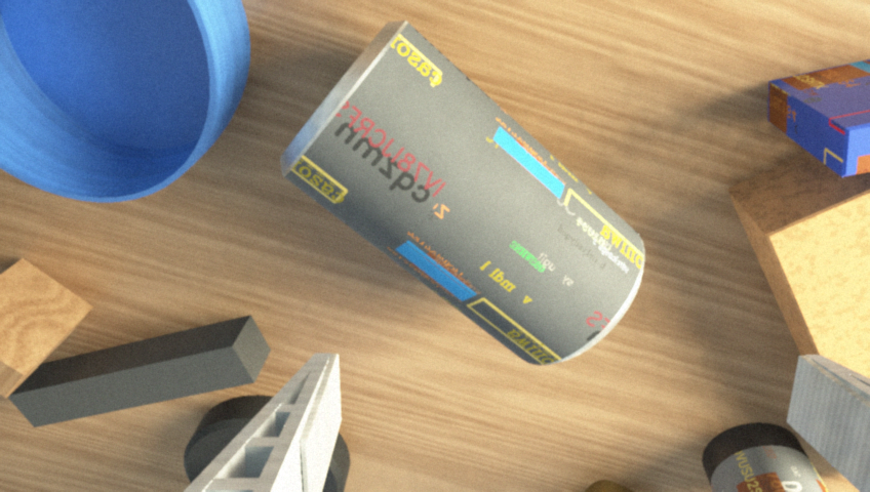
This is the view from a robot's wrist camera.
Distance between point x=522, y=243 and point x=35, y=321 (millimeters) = 230
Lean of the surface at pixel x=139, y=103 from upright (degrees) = 90
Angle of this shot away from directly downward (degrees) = 30
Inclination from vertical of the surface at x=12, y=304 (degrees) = 0
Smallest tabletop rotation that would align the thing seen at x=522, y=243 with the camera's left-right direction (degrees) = 41
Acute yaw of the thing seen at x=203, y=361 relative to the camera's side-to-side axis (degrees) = 18
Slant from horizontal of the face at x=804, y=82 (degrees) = 90
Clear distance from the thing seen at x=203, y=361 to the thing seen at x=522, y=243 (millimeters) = 98
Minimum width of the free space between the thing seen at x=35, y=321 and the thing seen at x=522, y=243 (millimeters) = 153
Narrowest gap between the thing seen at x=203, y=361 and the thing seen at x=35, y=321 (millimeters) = 16
